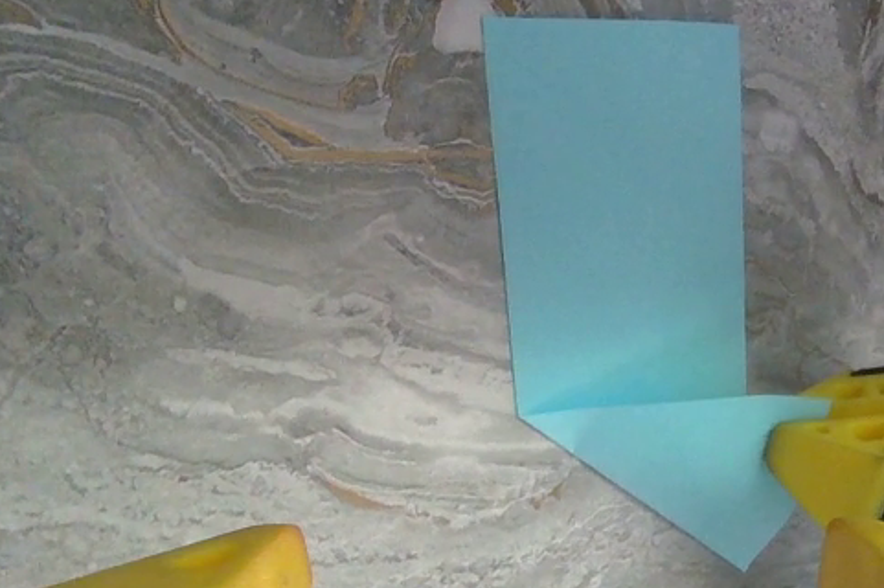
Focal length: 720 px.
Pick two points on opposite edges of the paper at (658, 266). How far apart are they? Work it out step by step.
Actual size: about 16.2 cm
Opposite edges: (637, 22), (682, 527)
Size in pixels = sqrt((682 - 637)^2 + (527 - 22)^2) = 507 px
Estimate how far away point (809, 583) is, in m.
0.318
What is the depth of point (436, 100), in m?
0.166
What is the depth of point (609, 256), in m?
0.209
